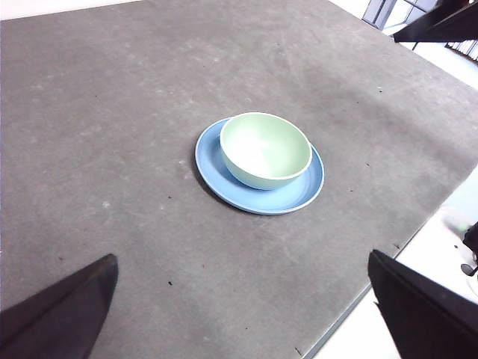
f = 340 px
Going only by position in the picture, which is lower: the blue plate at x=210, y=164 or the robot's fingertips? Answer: the robot's fingertips
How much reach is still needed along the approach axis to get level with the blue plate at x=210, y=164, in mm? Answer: ~379 millimeters
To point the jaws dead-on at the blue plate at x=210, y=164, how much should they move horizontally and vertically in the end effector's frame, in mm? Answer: 53 millimeters left and 84 millimeters down
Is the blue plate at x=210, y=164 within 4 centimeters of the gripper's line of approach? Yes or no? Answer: no
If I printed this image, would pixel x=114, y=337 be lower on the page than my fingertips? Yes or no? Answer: yes
